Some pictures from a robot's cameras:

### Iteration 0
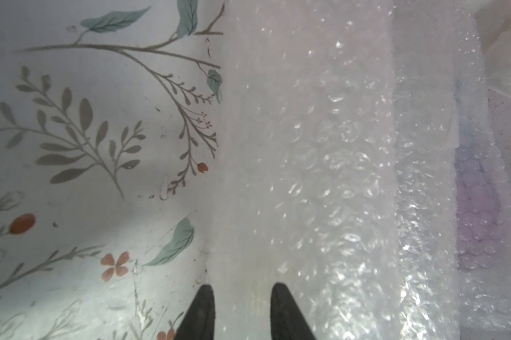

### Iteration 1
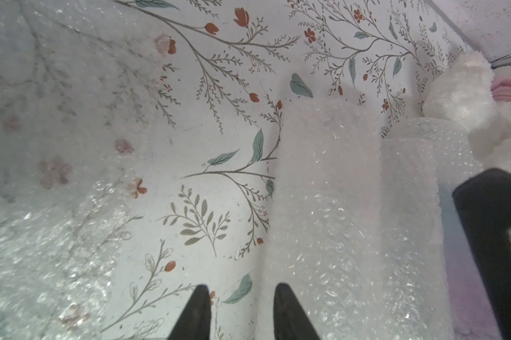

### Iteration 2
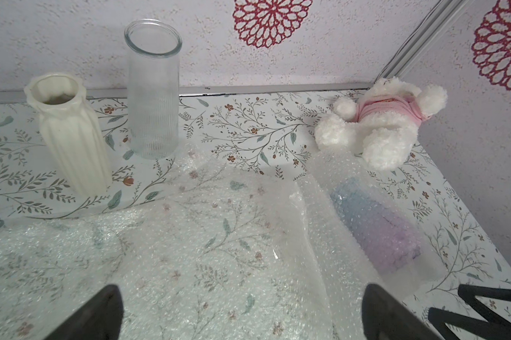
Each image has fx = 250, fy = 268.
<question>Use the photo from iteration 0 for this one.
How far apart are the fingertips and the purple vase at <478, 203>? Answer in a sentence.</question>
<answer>The distance separating the purple vase at <478, 203> from the fingertips is 19.8 cm.</answer>
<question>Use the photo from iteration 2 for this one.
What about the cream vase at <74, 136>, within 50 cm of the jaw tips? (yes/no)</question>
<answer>yes</answer>
